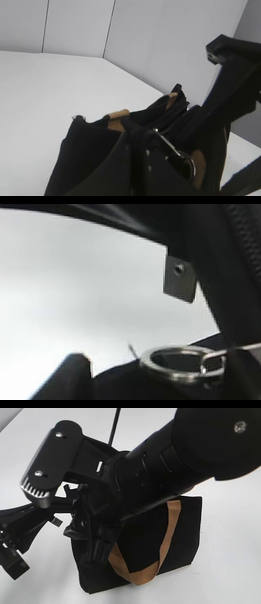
[request] What is the true 3D distance from the point at x=80, y=388 to the point at x=119, y=309? In inches, please. Digits only.
[reply] 8.9
[request] Please tell me the depth of the point at x=26, y=217 as seen from the camera. In inches, please. Digits only.
[reply] 13.5
[request] Which is the far one, the point at x=100, y=363 or the point at x=80, y=388?
[reply] point at x=100, y=363
[request] Could you figure out which of the point at x=119, y=309 and the point at x=59, y=380 is farther away?
[reply] point at x=119, y=309
[request] Guess how far the point at x=113, y=232 is from the lens. In inches, please. Digits only.
[reply] 13.6
[request] What distance separates the point at x=111, y=253 from the camera? In inches, please. Digits only.
[reply] 13.4
[request] Now find how far the point at x=100, y=363 is from the point at x=111, y=253. In inches, please. Digits only.
[reply] 3.0
